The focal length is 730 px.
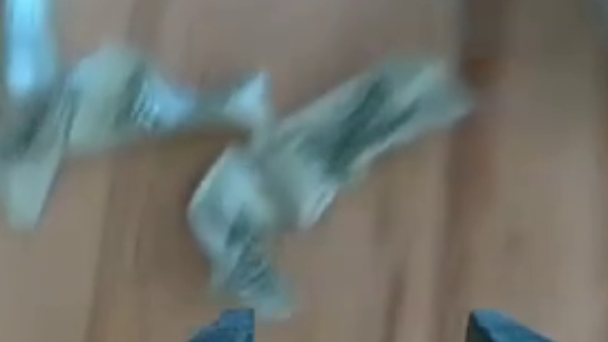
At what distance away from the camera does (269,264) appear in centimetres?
20.0

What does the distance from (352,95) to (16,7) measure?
0.339 ft

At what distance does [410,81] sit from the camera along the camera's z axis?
218 mm

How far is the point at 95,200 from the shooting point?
0.691ft

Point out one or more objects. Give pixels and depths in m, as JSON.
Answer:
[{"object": "loose sachets", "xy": [242, 215], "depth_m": 0.198}]

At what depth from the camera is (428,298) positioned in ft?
0.659

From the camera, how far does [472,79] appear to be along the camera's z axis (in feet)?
0.719

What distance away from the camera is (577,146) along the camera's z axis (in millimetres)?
213

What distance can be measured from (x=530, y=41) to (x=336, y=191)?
7.6 centimetres

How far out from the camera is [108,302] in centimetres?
20.2

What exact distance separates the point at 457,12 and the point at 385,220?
69 millimetres

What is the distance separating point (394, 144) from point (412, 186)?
0.044 feet

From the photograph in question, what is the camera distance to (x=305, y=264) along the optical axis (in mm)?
204

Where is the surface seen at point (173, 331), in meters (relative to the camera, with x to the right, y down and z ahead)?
(-0.037, 0.045, 0.199)

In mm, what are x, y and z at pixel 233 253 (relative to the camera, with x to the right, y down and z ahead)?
(-19, 22, 191)
